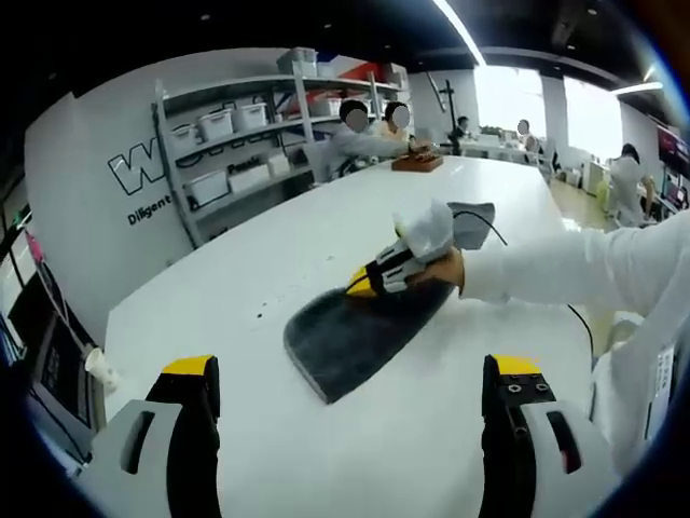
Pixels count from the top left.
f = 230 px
From where the picture was taken, the broad white desk seen at [270, 270] is about 21.8 inches away.
From the lens, the towel seen at [361, 335] is about 13.3 inches away.
The brown box seen at [415, 164] appears at a camera distance of 47.9 inches.
Out of the spot at pixel [513, 228] and the metal shelf seen at [232, 138], closest to the camera is the spot at pixel [513, 228].
From the look of it, the spot at pixel [467, 305] is 13.9 inches from the camera.
The spot at pixel [252, 243] appears at a camera distance of 28.6 inches.
